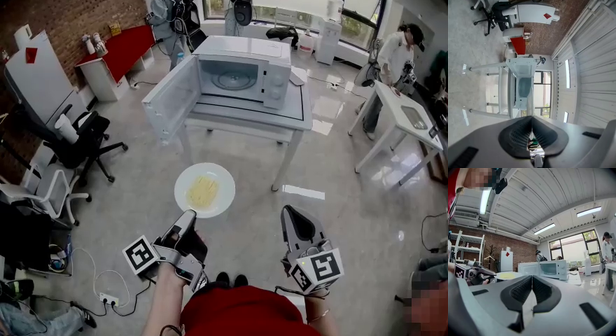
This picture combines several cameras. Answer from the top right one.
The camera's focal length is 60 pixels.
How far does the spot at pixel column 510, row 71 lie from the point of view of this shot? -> About 66.7 centimetres.
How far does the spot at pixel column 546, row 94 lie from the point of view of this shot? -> About 395.2 centimetres.
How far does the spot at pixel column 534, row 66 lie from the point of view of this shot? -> About 49.2 centimetres.
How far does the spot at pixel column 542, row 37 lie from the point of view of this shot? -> About 240.1 centimetres.
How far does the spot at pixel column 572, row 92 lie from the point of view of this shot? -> About 229.1 centimetres.
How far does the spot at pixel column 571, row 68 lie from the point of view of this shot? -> About 233.0 centimetres.
